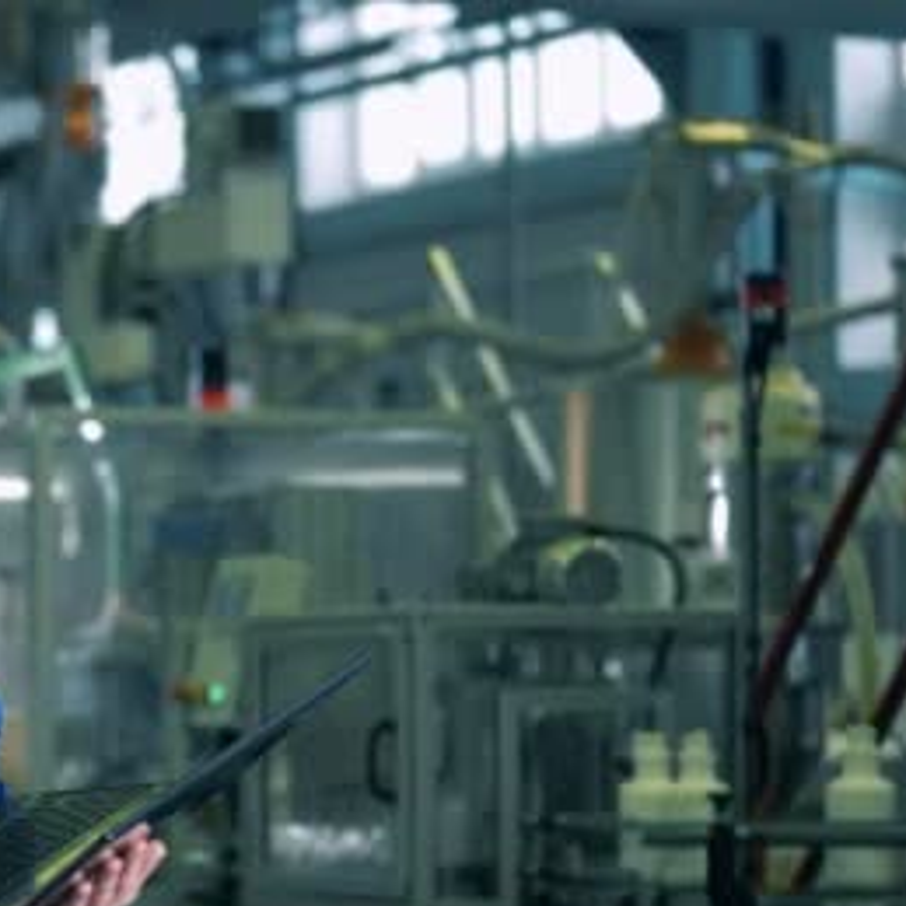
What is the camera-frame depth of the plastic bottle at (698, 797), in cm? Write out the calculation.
Opposite edges: (708, 730), (684, 885)
True size parallel to the image plane ≈ 24.8 cm
Size in the image = √((708 - 684)² + (885 - 730)²) = 157 px
Focal length ≈ 3760 px
Distance from the camera = focal length × true size / size in the image = 3760 × 24.8 / 157 = 593.9 cm
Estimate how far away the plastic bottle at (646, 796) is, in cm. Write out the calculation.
Opposite edges: (659, 730), (635, 872)
True size parallel to the image plane ≈ 23.1 cm
Size in the image = √((659 - 635)² + (872 - 730)²) = 144 px
Distance from the camera = focal length × true size / size in the image = 3760 × 23.1 / 144 = 603.2 cm
